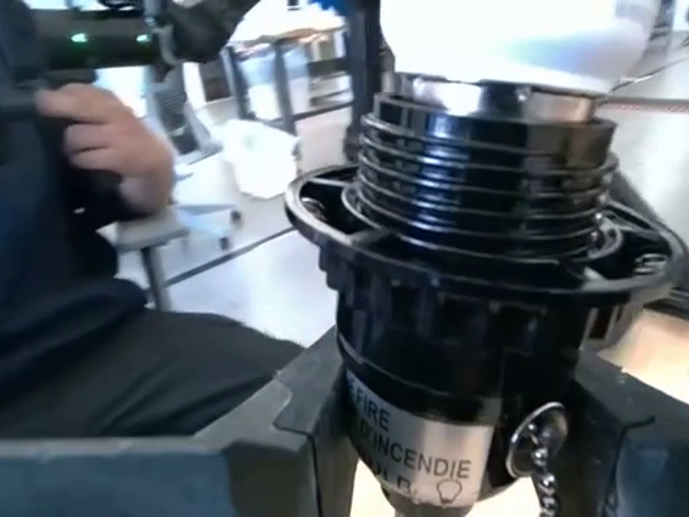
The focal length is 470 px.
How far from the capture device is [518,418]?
68 millimetres

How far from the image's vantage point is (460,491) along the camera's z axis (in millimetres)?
76

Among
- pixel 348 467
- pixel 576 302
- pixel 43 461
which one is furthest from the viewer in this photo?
pixel 348 467

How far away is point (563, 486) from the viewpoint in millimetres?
71

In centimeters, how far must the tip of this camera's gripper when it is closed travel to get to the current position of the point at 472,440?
3.9

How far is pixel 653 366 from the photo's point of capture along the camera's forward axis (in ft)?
1.317

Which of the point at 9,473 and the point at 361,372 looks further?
the point at 361,372

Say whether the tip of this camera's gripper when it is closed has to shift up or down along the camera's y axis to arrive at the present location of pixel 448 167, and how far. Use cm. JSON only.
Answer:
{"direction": "up", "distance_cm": 3.1}

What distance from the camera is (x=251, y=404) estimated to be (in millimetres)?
67

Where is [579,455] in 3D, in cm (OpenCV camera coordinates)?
(3.5, 3.0, 6.6)

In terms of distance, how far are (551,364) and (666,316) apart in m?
0.509

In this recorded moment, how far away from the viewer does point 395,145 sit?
0.067m

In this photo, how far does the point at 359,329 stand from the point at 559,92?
0.146 ft

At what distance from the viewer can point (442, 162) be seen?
6.4 cm

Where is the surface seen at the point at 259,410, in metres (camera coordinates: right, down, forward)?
(-0.011, 0.021, 0.064)

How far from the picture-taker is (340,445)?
0.077 m

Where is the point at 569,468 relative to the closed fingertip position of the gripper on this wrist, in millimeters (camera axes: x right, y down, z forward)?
(14, 14, -38)

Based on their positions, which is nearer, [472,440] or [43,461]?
[43,461]

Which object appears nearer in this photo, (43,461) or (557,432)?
(43,461)

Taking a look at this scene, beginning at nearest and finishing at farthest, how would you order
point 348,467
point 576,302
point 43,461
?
1. point 43,461
2. point 576,302
3. point 348,467

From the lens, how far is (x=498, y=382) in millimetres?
65

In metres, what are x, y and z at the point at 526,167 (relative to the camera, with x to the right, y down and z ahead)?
(0.025, -0.013, 0.061)

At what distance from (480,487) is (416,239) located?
0.144ft

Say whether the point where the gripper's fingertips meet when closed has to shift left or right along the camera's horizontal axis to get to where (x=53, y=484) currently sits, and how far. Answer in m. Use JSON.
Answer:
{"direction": "left", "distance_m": 0.043}

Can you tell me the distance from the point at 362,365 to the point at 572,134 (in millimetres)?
46
